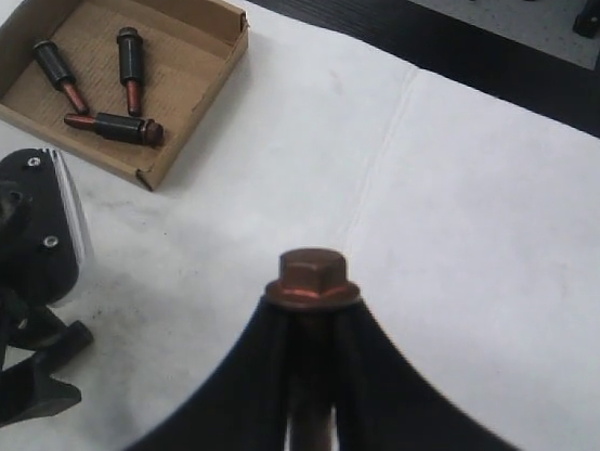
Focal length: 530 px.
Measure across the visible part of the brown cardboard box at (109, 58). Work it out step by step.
Physical span ≈ 16.5 cm
Opposite edges: (13, 12), (207, 106)
Span in the image = √((207 − 13)² + (106 − 12)²) = 216 px
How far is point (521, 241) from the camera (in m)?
0.396
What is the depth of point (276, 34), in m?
0.455
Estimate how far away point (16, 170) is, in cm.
23.5
